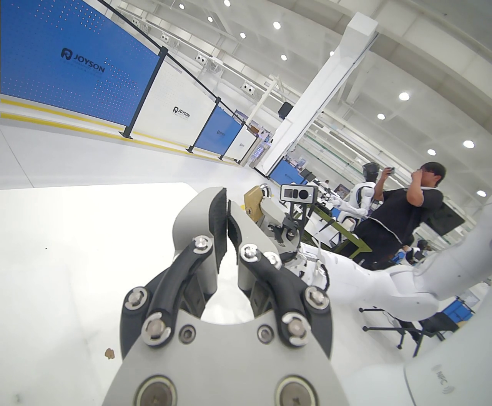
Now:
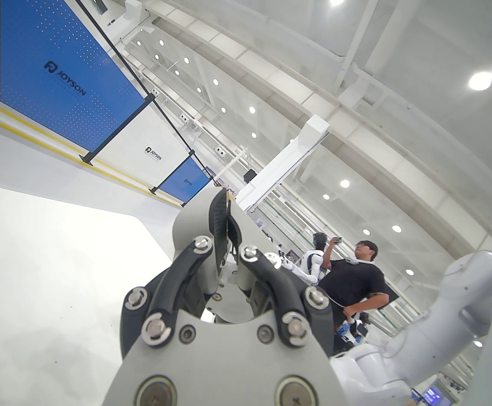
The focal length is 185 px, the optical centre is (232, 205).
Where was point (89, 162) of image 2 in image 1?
[128, 136]
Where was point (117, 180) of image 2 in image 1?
[157, 147]
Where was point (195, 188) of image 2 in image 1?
[229, 137]
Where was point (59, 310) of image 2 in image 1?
[154, 263]
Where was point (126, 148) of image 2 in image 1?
[156, 113]
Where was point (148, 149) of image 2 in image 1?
[175, 109]
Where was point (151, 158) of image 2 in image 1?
[180, 117]
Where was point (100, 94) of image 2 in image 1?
[116, 65]
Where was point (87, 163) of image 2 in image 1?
[127, 138]
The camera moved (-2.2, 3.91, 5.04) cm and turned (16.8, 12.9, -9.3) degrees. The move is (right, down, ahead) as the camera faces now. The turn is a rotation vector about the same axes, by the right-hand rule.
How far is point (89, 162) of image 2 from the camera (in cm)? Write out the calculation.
In image 1: (128, 136)
Lens distortion: too large to triangulate
Depth by eye ≈ 219.7 cm
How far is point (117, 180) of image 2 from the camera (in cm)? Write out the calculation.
In image 1: (157, 147)
Lens distortion: small
With the camera's turn undone = (157, 147) rotated by (-16.8, -12.9, 9.3) degrees = (116, 184)
Shift in y = 184 − 180 = 4 px, too small to triangulate
Depth by eye ≈ 256.0 cm
